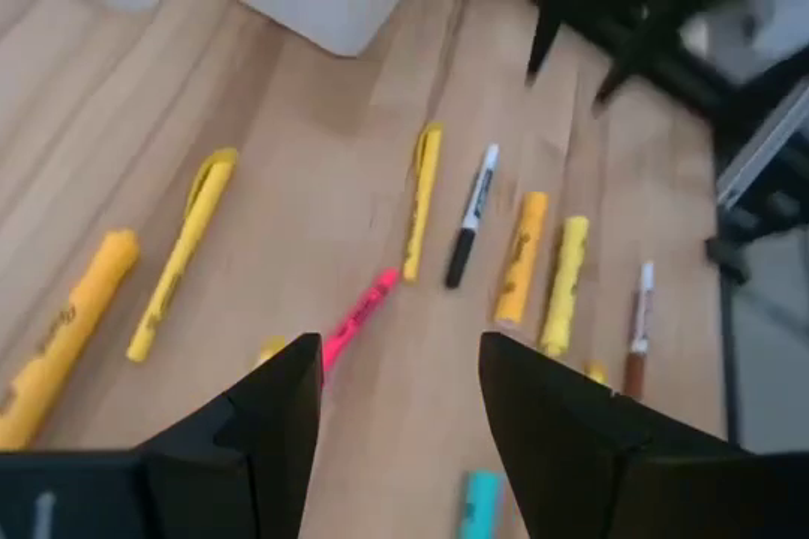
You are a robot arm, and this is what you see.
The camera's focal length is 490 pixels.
[request] If x runs from the photo's left edge rightward, is the pink marker located at 372,300's x minus the thin yellow marker located at 211,178's x positive?
[reply] Yes.
[request] Cropping in from just one edge, from which edge, top or bottom, would the pink marker located at 372,300 survive longer than the thin yellow marker located at 211,178?
[reply] Top.
[request] Cropping in from just one edge, from which edge, top or bottom, would the pink marker located at 372,300 survive longer than the thin yellow marker located at 211,178?
[reply] Top.
[request] Which vertical edge of the picture, left or right, is furthest from the thin yellow marker located at 211,178?
[reply] Right.
